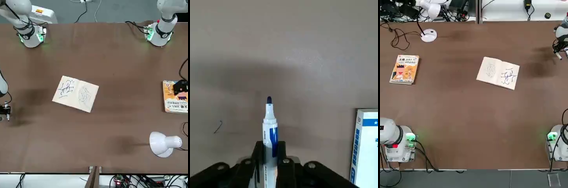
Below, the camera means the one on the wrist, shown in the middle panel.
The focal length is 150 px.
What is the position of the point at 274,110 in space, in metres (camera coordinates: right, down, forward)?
(-0.013, 0.021, 0.191)

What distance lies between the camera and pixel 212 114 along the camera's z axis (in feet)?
0.626

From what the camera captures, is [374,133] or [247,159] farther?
[374,133]

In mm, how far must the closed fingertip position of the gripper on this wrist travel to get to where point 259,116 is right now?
49

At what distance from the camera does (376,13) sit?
0.176 metres

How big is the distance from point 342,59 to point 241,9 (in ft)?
0.433

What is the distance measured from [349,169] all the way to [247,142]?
0.141 m

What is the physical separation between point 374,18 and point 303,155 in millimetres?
187

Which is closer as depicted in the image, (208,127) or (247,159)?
(247,159)

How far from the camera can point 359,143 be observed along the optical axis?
7.32 inches

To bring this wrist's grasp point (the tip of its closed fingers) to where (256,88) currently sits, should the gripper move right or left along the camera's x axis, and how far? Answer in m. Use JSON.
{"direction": "left", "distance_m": 0.022}

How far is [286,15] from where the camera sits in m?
0.175

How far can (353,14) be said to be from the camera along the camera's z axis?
176 mm

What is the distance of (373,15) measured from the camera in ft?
0.579

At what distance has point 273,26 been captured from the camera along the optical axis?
0.580 feet

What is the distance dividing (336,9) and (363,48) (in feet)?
0.181

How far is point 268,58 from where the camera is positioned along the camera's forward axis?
0.596ft

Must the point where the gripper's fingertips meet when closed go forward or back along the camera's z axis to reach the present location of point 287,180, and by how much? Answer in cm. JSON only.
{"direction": "back", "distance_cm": 7.5}

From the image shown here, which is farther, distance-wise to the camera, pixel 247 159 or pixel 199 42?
pixel 199 42

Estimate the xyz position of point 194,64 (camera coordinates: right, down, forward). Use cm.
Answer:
(-10.9, -3.6, 18.2)

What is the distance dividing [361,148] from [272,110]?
0.407ft

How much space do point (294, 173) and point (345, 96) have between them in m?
0.128

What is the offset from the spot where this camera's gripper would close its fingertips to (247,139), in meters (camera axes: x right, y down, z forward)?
(-0.035, 0.004, 0.041)

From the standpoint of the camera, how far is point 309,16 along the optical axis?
0.176 metres

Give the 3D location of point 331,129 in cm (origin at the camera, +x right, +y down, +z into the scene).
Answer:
(6.0, 4.5, 19.5)
